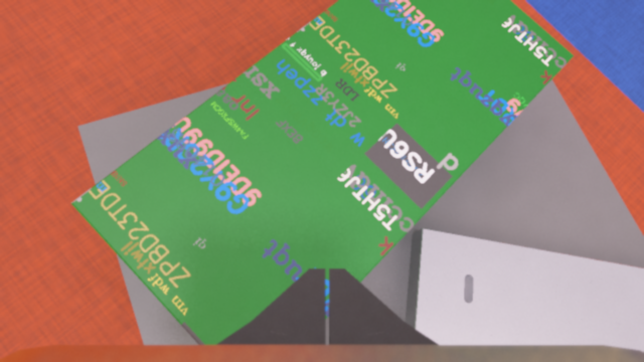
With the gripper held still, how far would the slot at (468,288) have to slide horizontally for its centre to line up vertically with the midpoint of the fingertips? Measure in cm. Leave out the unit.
10.6
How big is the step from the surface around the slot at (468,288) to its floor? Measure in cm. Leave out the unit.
0.6
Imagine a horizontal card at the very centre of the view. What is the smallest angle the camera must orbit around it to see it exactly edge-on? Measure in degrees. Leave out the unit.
70
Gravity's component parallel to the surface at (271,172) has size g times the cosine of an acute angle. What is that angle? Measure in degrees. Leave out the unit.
90
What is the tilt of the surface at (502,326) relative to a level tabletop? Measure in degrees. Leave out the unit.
0
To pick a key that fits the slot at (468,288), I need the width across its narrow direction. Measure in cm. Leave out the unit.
0.6
